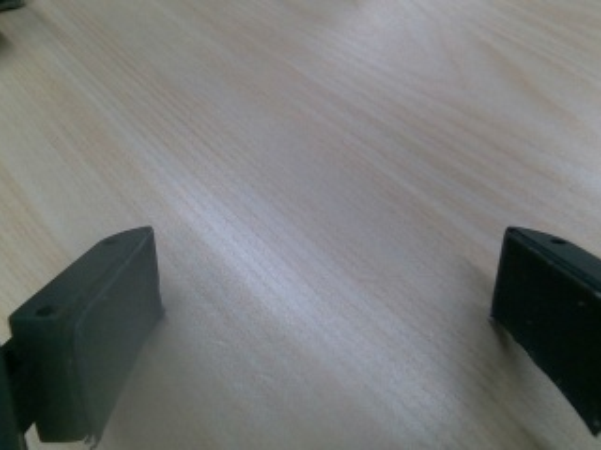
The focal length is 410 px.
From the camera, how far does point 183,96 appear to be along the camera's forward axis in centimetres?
13.4

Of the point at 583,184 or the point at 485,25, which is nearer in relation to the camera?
the point at 583,184

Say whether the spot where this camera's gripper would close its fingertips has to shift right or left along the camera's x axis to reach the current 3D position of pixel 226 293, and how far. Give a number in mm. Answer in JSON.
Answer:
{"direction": "left", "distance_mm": 25}

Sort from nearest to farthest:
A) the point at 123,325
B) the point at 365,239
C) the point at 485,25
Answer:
the point at 123,325
the point at 365,239
the point at 485,25

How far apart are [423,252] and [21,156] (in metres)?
0.122

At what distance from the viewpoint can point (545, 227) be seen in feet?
0.371

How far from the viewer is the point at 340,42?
0.148 meters

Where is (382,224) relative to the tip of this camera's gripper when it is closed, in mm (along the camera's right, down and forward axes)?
(16, -7, 0)

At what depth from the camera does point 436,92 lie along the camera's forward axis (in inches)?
5.37

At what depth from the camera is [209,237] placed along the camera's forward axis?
11.0 cm

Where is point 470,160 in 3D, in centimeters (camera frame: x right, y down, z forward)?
(5.1, -1.9, 12.4)

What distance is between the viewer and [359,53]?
0.477 feet

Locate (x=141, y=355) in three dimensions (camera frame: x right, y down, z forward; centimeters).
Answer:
(-3.7, 3.1, 9.5)

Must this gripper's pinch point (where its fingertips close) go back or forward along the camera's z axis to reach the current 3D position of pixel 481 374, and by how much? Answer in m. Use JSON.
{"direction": "back", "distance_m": 0.018}

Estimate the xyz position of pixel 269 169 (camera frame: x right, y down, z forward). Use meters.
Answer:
(-0.009, -0.016, 0.121)

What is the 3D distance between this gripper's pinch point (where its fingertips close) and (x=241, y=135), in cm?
4.4

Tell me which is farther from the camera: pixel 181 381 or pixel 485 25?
pixel 485 25

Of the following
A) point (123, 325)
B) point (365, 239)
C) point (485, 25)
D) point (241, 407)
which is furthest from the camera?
point (485, 25)

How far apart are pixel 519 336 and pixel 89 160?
0.404 ft

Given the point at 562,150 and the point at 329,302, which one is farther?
the point at 562,150

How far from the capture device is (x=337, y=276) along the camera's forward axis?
105mm

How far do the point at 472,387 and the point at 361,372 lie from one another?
0.083 ft

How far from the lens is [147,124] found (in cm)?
12.8

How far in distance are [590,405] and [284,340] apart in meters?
0.059

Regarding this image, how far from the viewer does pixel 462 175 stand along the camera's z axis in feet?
0.397

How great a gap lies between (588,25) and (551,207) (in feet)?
0.285

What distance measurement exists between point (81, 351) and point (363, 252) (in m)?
0.072
